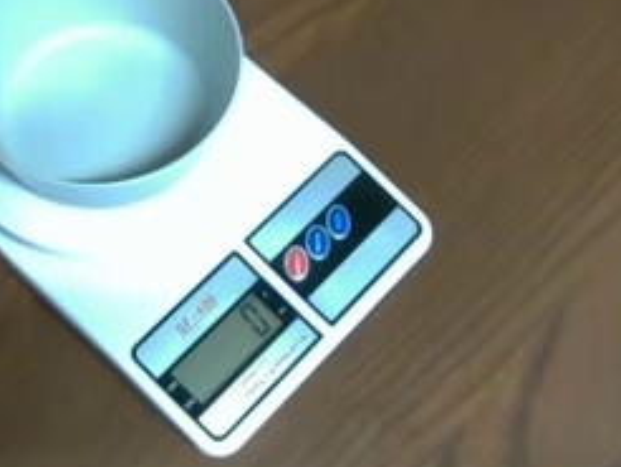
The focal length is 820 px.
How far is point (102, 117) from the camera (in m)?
0.37
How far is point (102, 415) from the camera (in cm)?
36.6
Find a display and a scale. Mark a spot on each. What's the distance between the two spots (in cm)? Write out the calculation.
Display: pixel (253, 324), depth ≈ 36.4 cm
Scale: pixel (213, 278), depth ≈ 36.6 cm
Difference across the image ≈ 2.7 cm
Depth difference = 36.6 - 36.4 = 0.2 cm
Distance = √(difference across the image² + depth difference²) = √(2.7² + 0.2²) = 2.7 cm
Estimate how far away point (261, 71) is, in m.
0.40
